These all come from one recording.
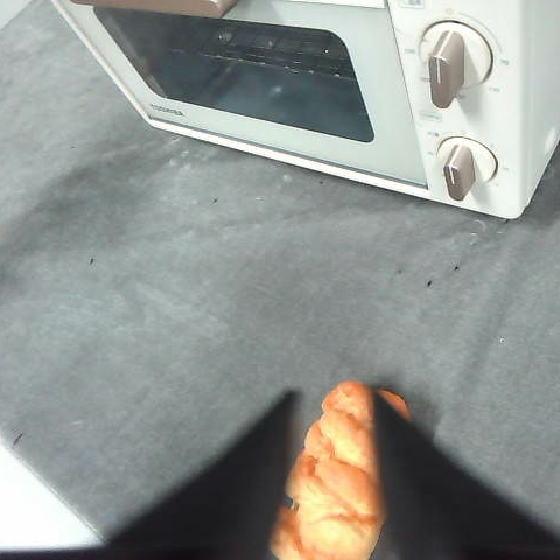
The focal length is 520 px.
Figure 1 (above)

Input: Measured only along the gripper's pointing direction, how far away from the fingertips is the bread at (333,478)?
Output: 12.3 cm
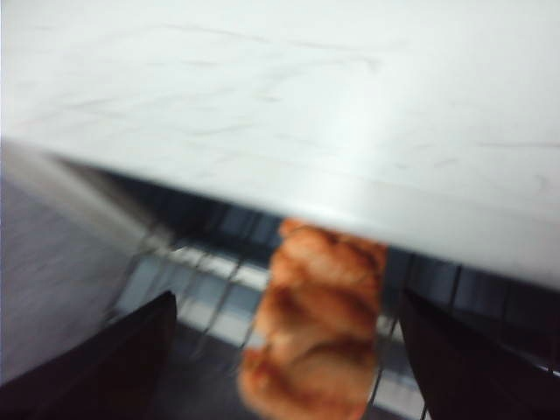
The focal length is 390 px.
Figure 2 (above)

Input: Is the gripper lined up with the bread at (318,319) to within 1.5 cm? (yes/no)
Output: no
